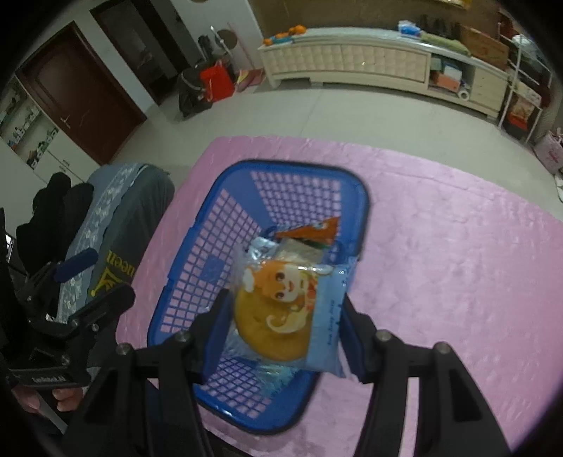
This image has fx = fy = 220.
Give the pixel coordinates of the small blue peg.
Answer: I can't see the small blue peg here.
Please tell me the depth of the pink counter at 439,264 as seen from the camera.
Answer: 23.0 centimeters.
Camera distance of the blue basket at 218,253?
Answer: 25.8 centimeters.
